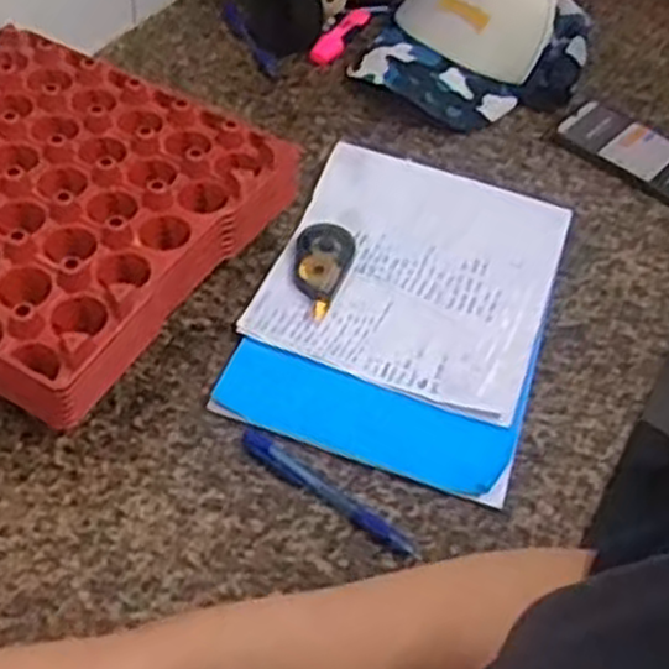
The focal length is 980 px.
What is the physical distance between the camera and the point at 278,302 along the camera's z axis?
760 mm

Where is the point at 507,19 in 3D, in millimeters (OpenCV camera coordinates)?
(174, -316, 968)

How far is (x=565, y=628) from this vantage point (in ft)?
1.072

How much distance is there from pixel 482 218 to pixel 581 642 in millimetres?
557

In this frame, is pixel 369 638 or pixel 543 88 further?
pixel 543 88

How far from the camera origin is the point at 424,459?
684 millimetres

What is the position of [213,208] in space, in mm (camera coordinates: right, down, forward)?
(-91, -95, 728)

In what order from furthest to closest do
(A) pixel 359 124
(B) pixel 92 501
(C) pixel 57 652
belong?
(A) pixel 359 124 > (B) pixel 92 501 > (C) pixel 57 652

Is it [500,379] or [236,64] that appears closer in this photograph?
[500,379]

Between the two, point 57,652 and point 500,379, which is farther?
point 500,379

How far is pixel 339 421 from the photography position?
2.285ft

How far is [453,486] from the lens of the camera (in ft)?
2.213

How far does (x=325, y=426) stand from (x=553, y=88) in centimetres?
47.2

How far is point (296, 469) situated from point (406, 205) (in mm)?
267

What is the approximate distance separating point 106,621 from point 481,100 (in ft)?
2.007

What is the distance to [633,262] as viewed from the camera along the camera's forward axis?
85.4cm

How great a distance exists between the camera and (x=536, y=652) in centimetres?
33.1

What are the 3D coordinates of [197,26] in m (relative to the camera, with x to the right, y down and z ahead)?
(-0.146, -0.328, 1.018)

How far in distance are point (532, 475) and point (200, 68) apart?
0.537m

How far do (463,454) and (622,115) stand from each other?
459 mm

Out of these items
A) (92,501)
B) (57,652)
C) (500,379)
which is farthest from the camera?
(500,379)

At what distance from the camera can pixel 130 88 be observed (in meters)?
0.786

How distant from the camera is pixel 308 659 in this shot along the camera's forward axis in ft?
1.398
